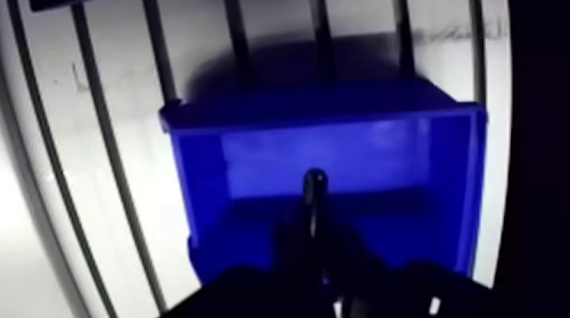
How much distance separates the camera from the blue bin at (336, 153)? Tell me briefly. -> From the viewpoint of this photo, the blue bin at (336, 153) is 28.1 centimetres away.
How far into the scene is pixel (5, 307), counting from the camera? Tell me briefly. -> The depth of pixel (5, 307) is 33.2 centimetres.
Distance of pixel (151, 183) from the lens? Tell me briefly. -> Looking through the camera, pixel (151, 183) is about 29.2 centimetres away.
